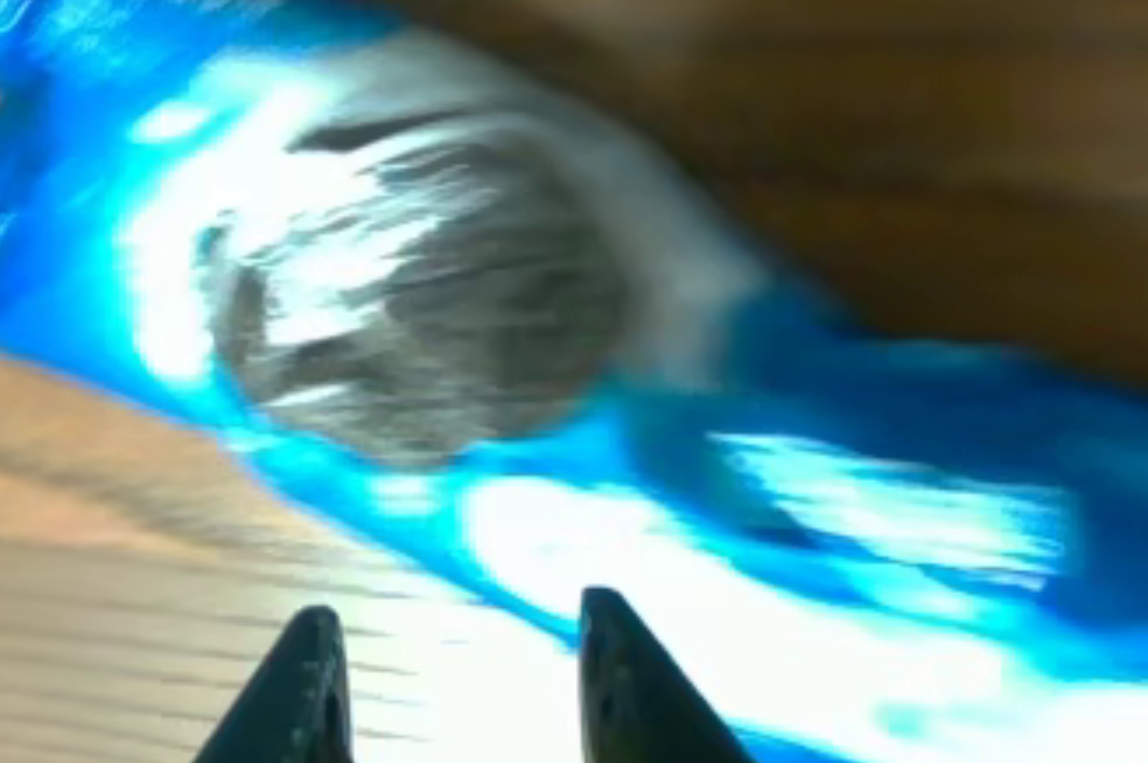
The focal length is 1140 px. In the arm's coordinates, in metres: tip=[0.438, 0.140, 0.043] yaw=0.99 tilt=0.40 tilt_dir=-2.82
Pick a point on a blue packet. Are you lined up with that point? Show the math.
Blue packet: pixel (1090, 631)
Where the gripper would land: (506, 572)
Offset right in the image ≈ 0.054 m
Offset up in the image ≈ 0.001 m
Image right, in the arm's axes = (cos(yaw), sin(yaw)) = (cos(0.99), sin(0.99)) = (0.549, 0.836)
Image up, in the arm's axes = (-sin(yaw), cos(yaw)) = (-0.836, 0.549)
Move = offset right × image right + offset up × image up = 0.054 × (0.549, 0.836) + 0.001 × (-0.836, 0.549) = (0.029, 0.046) m
Target = tip + move = (0.438, 0.140) + (0.029, 0.046) = (0.467, 0.186) m
Distance to move = √(0.029² + 0.046²) = 0.054 m
Lined up (within 0.02 m)? 0.054 ≥ 0.02, so no
